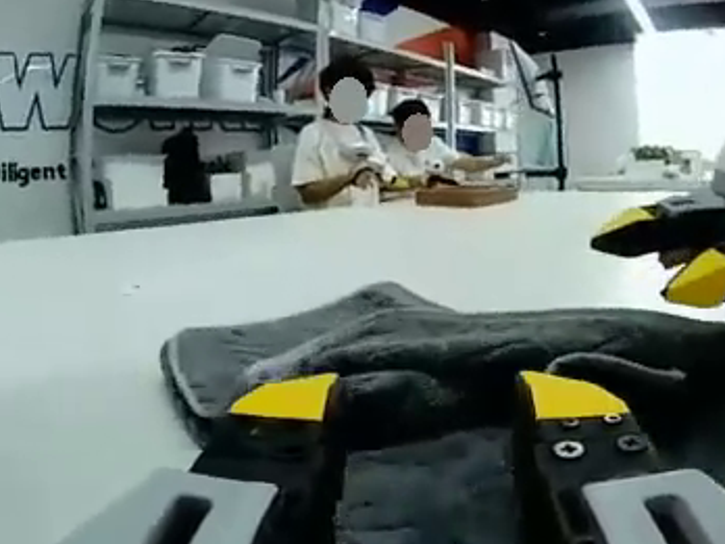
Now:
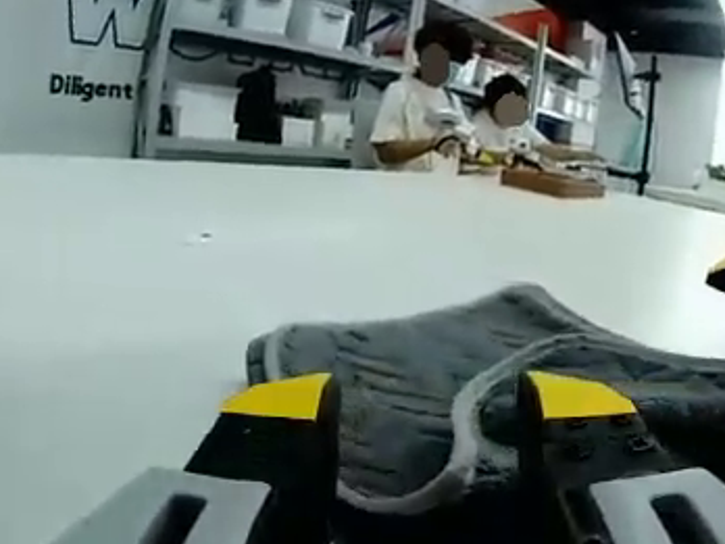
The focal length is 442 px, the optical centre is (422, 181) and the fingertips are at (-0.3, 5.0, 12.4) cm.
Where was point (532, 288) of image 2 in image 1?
[385, 285]
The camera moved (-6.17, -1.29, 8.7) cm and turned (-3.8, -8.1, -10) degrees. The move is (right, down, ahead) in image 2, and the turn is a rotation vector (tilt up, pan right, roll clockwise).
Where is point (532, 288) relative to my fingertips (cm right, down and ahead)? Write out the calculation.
Match in image 1: (385, 285)
Lens distortion: too large to triangulate
Estimated depth ≈ 31.1 cm
Right of the camera ≈ 8.1 cm
Down from the camera ≈ 7.9 cm
From the fingertips = (right, down, depth) - fingertips = (8.1, 7.9, 31.1) - (-0.3, 5.0, 12.4) = (8.4, 2.9, 18.7) cm
Would the fingertips close on that exact spot? no
